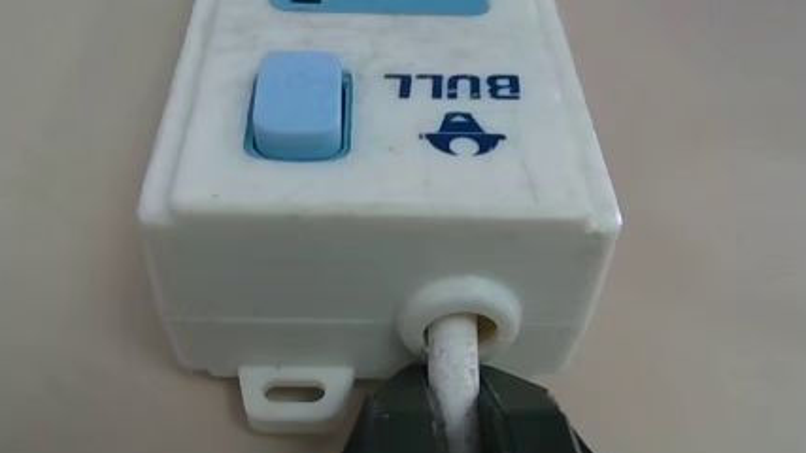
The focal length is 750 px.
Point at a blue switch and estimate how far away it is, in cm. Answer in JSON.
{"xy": [299, 104], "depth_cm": 9.5}
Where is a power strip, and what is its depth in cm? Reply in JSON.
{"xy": [376, 161], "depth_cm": 9.4}
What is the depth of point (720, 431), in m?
0.116
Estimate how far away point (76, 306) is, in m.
0.121
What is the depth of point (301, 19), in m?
0.114
